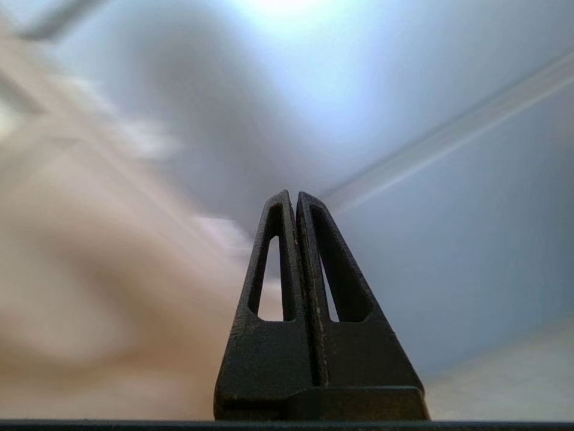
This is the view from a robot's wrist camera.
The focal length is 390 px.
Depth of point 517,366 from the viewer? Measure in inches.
Looks like 41.7 in.
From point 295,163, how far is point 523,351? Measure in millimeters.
Best guess: 889 mm.
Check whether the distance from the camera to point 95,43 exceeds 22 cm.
Yes
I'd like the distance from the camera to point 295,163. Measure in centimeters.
Around 62.4 cm.
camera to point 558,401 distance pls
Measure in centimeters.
Depth: 98.1 cm.
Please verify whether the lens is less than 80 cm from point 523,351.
No
